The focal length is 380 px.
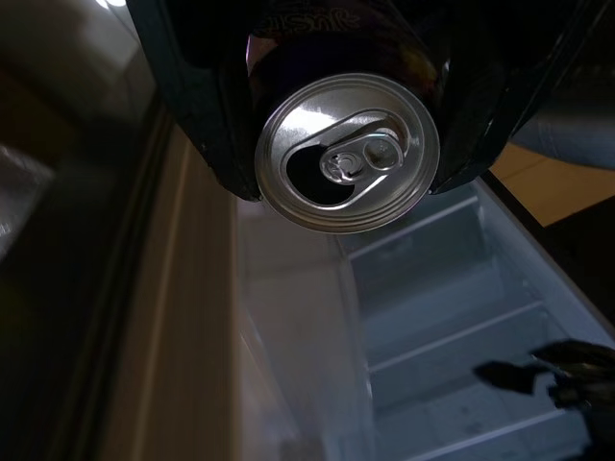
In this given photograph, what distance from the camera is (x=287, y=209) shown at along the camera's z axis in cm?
9.3

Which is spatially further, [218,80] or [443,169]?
[443,169]

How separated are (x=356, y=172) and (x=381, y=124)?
1.2 cm

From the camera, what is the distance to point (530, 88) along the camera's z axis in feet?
0.21

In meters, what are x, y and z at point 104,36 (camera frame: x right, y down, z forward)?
(-0.392, -0.382, 0.712)

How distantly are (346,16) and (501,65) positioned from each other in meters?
0.04

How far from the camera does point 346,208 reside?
93 mm

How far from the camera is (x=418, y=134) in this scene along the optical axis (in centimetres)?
8.2

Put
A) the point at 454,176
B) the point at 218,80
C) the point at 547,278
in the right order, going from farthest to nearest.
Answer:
the point at 547,278 > the point at 454,176 > the point at 218,80

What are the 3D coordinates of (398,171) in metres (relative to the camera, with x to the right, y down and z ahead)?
(0.021, -0.015, 0.088)

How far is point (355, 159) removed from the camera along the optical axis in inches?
3.36

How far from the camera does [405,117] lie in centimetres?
8.0

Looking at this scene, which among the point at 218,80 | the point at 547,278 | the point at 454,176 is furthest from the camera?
the point at 547,278

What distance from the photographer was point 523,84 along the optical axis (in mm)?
65

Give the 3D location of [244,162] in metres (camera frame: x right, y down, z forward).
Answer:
(-0.014, -0.016, 0.082)

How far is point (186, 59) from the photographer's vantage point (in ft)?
0.20

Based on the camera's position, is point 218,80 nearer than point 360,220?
Yes

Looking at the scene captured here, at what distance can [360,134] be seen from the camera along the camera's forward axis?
3.19 inches

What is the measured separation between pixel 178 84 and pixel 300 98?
0.02 metres

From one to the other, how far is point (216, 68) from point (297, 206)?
0.04 metres

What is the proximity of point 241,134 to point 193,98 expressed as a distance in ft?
0.04

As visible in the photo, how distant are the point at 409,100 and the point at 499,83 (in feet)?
0.06

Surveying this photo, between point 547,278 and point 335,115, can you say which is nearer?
point 335,115
